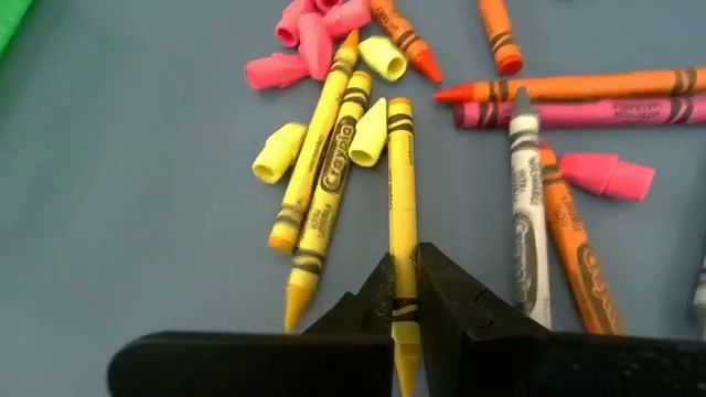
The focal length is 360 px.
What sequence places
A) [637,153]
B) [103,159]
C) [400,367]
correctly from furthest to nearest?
[103,159]
[637,153]
[400,367]

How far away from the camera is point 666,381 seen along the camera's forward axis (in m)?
0.034

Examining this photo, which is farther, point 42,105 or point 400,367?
point 42,105

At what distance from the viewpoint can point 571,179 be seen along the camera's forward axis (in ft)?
0.370

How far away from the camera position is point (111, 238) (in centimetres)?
12.5

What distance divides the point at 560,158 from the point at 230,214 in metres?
0.114

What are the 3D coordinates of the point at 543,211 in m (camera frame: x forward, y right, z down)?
(0.103, 0.054, 0.003)

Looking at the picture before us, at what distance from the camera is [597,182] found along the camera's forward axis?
0.357 ft

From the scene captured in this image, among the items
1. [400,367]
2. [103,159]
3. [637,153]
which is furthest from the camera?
[103,159]

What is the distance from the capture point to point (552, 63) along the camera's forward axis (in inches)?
5.21

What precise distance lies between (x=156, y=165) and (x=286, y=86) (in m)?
0.058

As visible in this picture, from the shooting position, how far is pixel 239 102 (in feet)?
0.459

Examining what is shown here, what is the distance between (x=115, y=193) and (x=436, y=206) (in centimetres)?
11.6

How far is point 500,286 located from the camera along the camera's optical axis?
0.351 feet

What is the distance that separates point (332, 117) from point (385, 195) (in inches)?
1.34

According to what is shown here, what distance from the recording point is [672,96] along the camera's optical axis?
12.0 cm

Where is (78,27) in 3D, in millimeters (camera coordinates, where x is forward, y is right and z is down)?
(164, -129, -81)

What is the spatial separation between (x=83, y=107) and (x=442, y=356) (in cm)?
16.8

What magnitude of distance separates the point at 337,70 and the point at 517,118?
66 millimetres

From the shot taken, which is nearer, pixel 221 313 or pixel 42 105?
pixel 221 313

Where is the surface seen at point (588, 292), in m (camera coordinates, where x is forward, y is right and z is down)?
(0.098, 0.064, 0.025)

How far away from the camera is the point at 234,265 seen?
117 mm

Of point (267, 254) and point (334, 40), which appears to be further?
point (334, 40)
